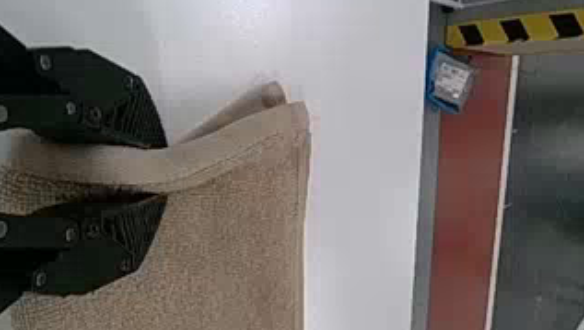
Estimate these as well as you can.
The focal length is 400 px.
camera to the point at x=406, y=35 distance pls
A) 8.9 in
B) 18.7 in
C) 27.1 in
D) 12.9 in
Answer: D
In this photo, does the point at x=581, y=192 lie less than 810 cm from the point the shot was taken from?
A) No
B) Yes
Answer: B
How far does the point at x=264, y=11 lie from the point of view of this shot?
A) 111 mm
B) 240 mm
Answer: B
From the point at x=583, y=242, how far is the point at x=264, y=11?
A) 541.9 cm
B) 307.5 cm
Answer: A
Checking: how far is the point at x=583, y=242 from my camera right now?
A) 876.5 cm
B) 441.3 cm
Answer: B
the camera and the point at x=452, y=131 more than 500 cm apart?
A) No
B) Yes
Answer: A
